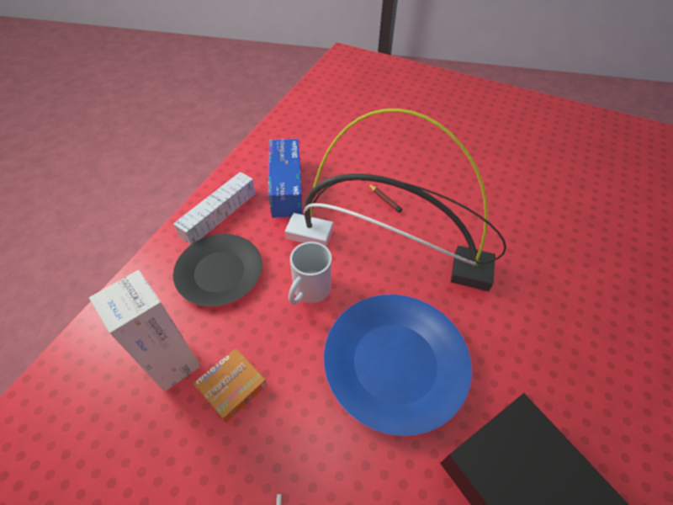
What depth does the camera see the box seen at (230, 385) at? 26.9 inches
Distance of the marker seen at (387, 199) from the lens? 37.8 inches
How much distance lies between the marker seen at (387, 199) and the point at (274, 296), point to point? 13.6 inches
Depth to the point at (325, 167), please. 41.0 inches
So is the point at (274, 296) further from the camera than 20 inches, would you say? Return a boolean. true
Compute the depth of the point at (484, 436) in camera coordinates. 23.8 inches
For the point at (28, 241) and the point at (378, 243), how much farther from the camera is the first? 35.2 inches
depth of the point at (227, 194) 35.9 inches
